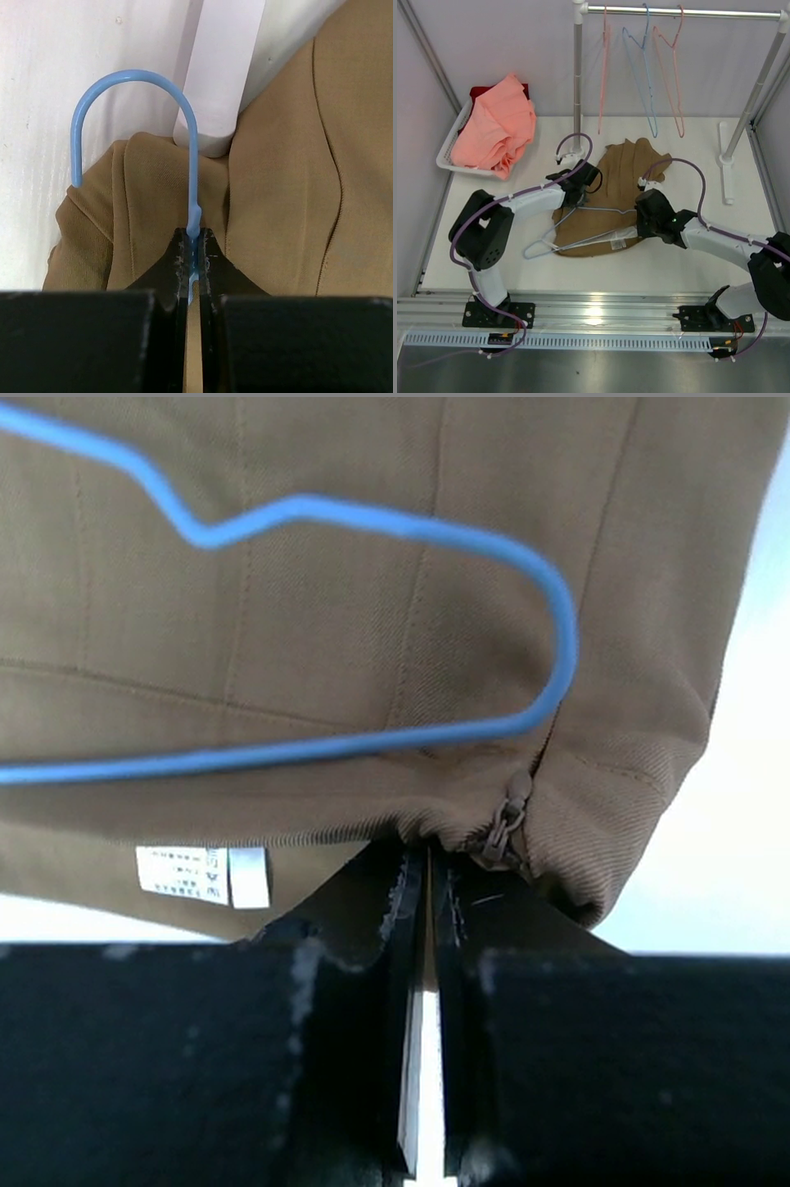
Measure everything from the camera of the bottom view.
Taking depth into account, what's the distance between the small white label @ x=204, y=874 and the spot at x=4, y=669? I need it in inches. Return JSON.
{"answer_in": 3.5}

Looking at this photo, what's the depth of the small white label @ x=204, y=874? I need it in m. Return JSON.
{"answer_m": 0.208}

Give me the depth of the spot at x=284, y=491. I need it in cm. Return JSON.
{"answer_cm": 17.9}

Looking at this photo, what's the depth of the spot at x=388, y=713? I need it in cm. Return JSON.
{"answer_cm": 19.1}

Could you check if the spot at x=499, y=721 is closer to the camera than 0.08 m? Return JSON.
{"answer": false}

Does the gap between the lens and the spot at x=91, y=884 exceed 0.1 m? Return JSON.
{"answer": true}

